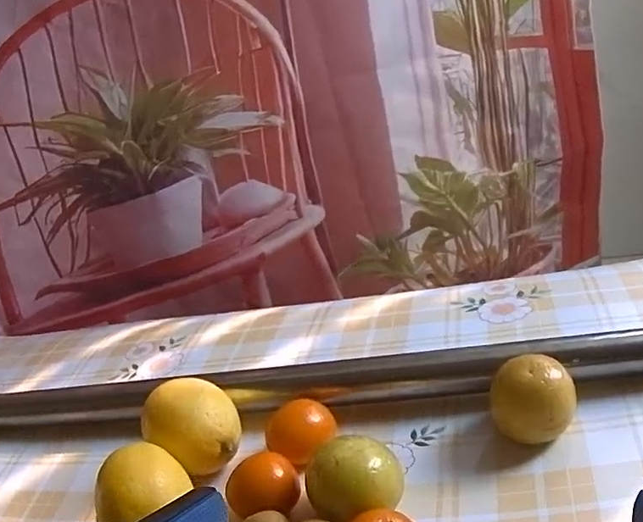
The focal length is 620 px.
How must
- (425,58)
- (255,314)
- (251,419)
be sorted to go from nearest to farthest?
(251,419), (255,314), (425,58)

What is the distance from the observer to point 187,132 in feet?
2.40

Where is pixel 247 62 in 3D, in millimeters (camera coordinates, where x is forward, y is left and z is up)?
(734, 94, 238)

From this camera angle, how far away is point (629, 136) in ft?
4.21

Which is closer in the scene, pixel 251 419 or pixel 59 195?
pixel 251 419

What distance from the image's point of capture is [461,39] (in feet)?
2.73

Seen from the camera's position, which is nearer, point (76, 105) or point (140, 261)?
point (76, 105)

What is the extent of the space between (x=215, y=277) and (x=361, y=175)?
23.6cm

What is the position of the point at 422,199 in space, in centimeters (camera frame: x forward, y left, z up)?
(89.4, -14.1, 8.8)

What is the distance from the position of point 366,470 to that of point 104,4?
0.59m

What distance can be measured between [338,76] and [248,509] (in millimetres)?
608

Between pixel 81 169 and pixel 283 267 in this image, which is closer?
pixel 81 169

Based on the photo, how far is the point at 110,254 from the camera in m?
0.74

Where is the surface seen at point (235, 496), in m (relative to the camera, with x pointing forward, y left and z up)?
(0.306, 0.046, -0.117)

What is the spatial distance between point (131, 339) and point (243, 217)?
282mm

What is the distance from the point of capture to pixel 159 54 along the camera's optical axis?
0.69 metres

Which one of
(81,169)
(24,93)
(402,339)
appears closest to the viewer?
(402,339)

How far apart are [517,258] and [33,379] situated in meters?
0.74

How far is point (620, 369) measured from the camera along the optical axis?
33.0 cm

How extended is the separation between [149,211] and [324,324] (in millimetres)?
343

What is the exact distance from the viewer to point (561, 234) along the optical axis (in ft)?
3.29

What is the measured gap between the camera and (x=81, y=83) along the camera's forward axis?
0.66 metres

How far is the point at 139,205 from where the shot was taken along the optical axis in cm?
73.4
